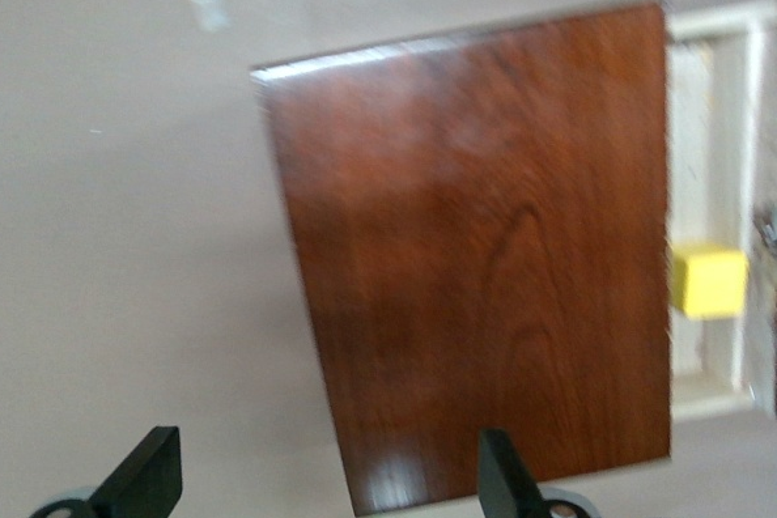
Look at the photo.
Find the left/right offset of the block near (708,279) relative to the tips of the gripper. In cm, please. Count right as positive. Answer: 28.8
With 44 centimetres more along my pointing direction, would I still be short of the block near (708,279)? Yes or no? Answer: no
